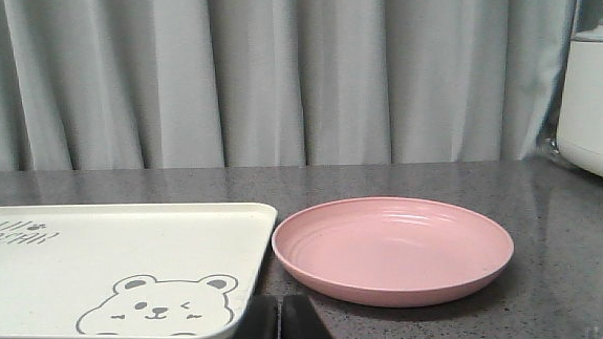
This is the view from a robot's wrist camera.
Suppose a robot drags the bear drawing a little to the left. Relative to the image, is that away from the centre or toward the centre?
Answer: away from the centre
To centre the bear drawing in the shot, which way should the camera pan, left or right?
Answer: left
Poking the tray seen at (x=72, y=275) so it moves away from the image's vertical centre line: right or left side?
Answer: right
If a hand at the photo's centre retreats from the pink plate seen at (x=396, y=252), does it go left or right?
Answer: left
